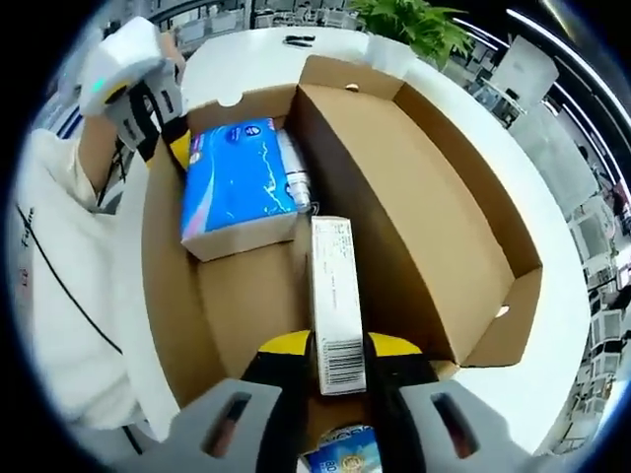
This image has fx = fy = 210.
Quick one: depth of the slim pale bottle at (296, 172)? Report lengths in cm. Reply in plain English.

The distance between the lens and the slim pale bottle at (296, 172) is 19.9 centimetres.

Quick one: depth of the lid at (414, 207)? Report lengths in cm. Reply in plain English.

The distance between the lens and the lid at (414, 207) is 13.5 centimetres.

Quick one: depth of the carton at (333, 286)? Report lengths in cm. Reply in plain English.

The distance between the lens and the carton at (333, 286) is 12.6 centimetres.

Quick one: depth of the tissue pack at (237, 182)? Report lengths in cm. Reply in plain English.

The distance between the lens and the tissue pack at (237, 182) is 15.3 centimetres.

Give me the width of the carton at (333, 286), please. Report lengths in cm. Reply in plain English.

The carton at (333, 286) is approximately 3.0 centimetres in width.

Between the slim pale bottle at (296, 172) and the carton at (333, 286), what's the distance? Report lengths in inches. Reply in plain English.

From the slim pale bottle at (296, 172) to the carton at (333, 286) it is 5.0 inches.

